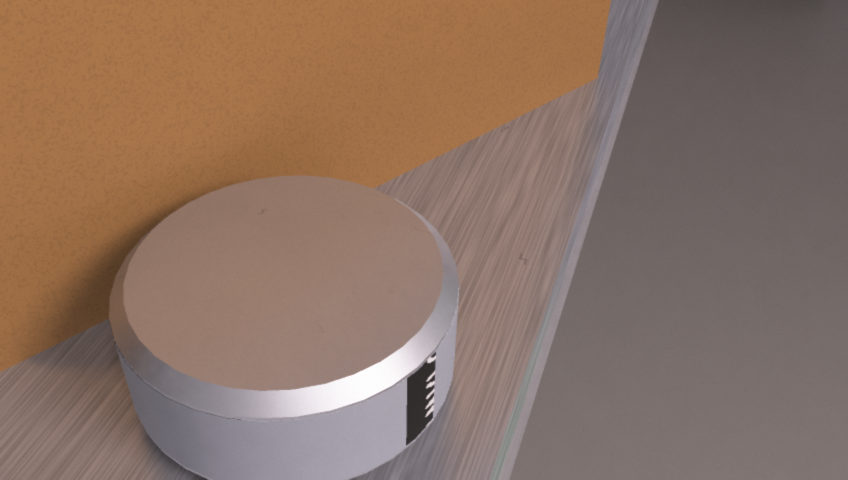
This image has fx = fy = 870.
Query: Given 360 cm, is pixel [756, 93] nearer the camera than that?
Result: Yes.
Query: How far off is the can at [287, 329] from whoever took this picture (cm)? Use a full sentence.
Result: The distance between the lens and the can at [287, 329] is 19.7 cm.
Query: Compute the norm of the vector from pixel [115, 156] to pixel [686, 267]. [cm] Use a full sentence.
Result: The direct distance between pixel [115, 156] and pixel [686, 267] works out to 127.2 cm.
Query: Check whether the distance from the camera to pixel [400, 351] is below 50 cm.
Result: Yes.
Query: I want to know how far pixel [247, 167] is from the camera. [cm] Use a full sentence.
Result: In camera coordinates, pixel [247, 167] has a depth of 25.3 cm.
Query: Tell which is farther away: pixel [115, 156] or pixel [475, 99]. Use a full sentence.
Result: Of pixel [115, 156] and pixel [475, 99], the more distant from the viewpoint is pixel [475, 99].
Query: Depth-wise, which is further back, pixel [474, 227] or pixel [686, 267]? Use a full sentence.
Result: Ranking pixel [474, 227] and pixel [686, 267] by depth, the farther comes out as pixel [686, 267].
